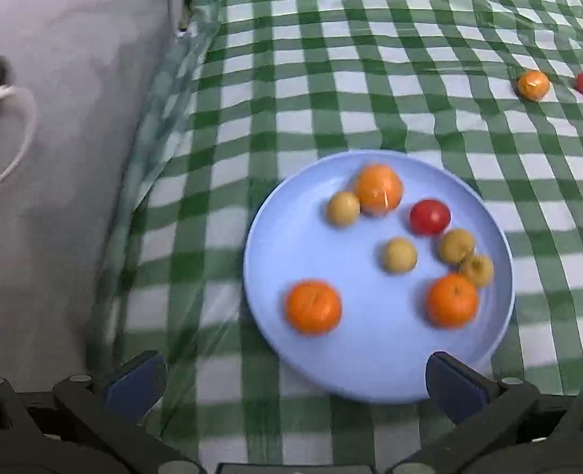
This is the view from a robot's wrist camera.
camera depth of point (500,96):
38.3cm
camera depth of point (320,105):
37.3cm
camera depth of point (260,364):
26.1cm
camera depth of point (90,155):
26.5cm
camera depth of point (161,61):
38.0cm
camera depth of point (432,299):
25.6cm
